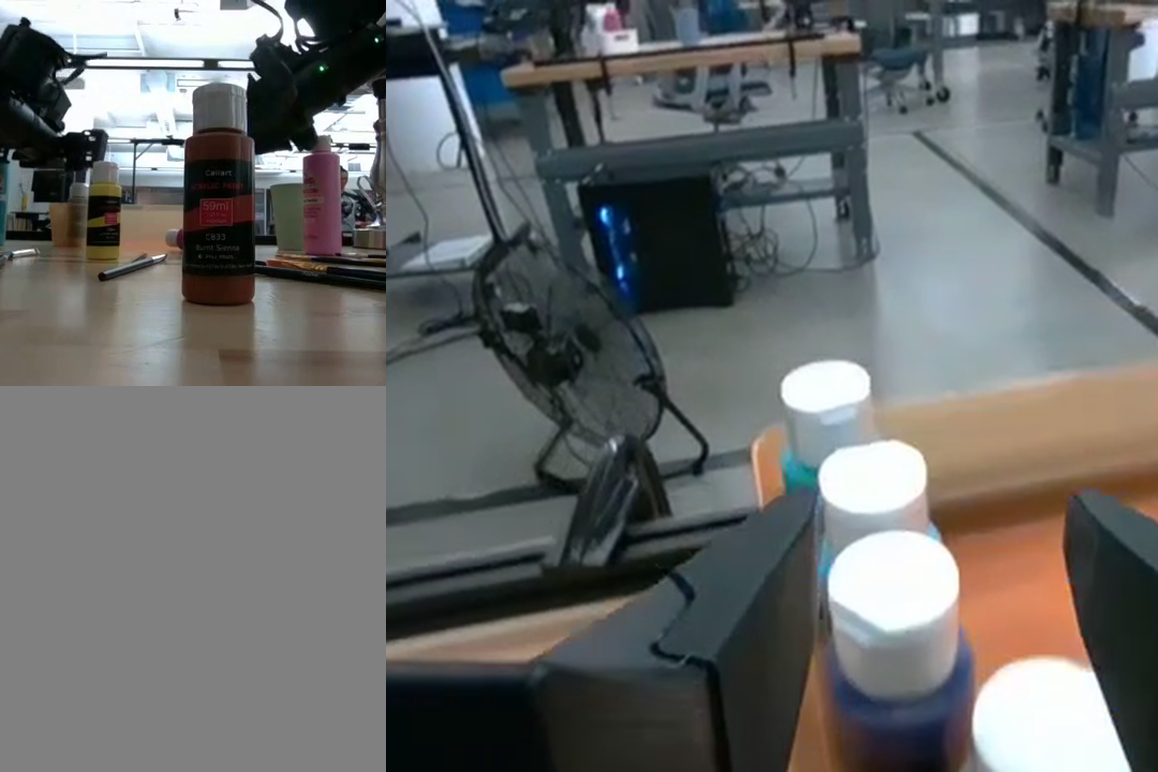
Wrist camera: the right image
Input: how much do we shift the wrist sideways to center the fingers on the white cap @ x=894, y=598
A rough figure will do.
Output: Left by 7 mm.
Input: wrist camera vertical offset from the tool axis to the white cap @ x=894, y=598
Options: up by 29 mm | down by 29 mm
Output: down by 29 mm
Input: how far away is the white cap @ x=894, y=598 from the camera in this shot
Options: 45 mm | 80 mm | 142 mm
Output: 142 mm
